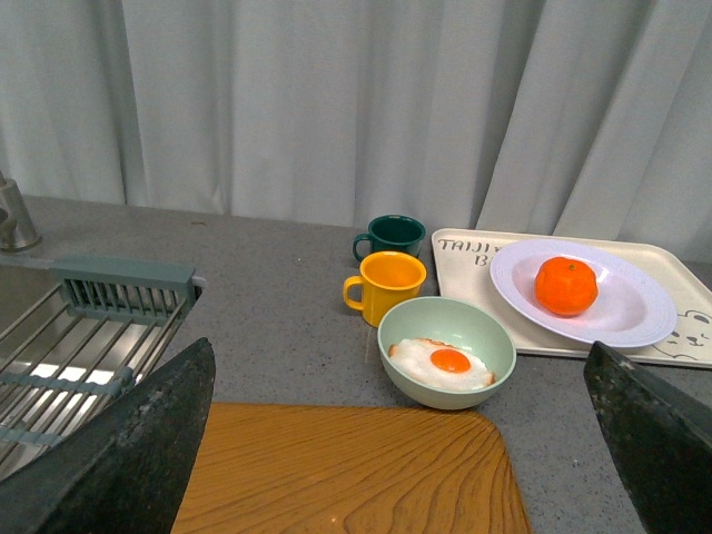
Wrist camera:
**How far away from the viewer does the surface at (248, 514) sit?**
12.7 inches.

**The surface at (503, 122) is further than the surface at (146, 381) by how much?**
21.7 inches.

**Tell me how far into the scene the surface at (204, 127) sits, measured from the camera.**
26.6 inches.

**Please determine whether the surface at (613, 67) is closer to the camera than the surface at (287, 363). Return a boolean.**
False

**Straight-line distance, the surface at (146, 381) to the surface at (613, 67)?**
26.8 inches.

